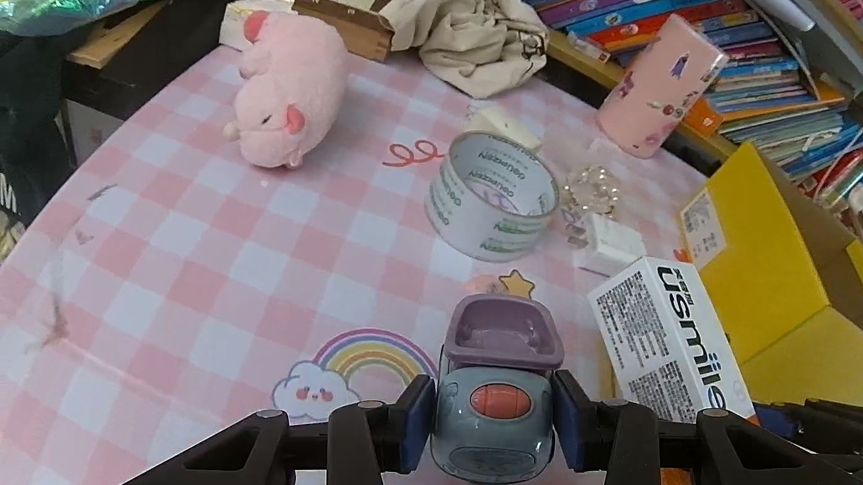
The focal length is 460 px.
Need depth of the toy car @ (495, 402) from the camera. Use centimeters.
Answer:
approx. 12.5 cm
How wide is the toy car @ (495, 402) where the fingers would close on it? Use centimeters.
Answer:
approx. 3.4 cm
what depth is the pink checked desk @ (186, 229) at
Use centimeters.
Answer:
approx. 21.4 cm
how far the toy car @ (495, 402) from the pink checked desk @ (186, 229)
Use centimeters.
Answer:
approx. 20.2 cm
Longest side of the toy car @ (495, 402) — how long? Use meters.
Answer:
approx. 0.060 m
